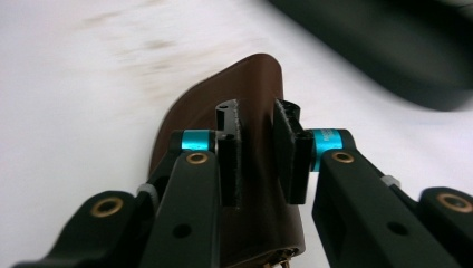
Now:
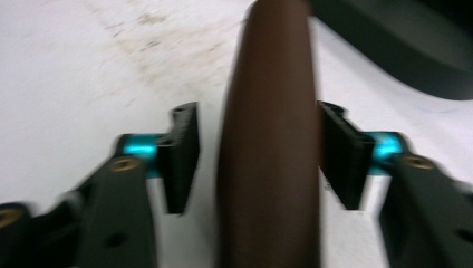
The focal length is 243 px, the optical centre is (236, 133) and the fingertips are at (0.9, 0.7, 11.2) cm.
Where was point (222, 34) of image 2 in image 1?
[222, 56]
